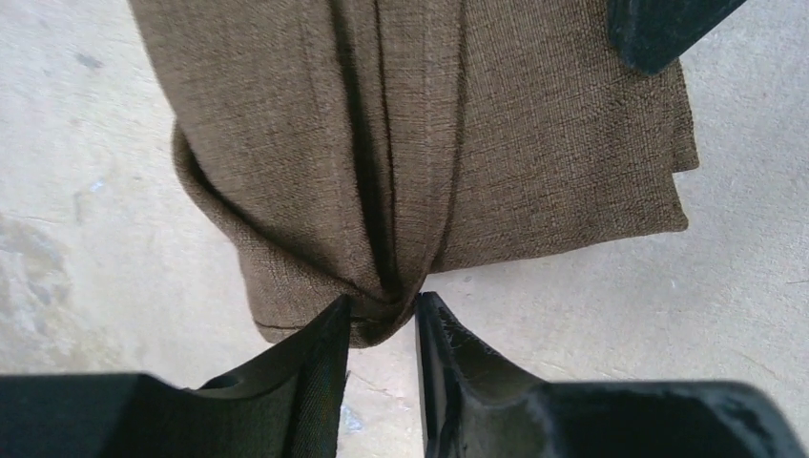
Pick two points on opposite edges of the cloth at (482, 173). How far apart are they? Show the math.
True size ≈ 16.7 cm
Edge pixels: (177, 173), (672, 173)
Size in pixels = 672 - 177 = 495 px
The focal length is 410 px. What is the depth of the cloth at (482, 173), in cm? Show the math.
Depth = focal length * true size / size in pixels = 410 * 16.7 / 495 = 13.8 cm
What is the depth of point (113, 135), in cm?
16.6
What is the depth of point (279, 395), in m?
0.062
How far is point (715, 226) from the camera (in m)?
0.133
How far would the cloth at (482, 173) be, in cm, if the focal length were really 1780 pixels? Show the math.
Depth = focal length * true size / size in pixels = 1780 * 16.7 / 495 = 60.1 cm
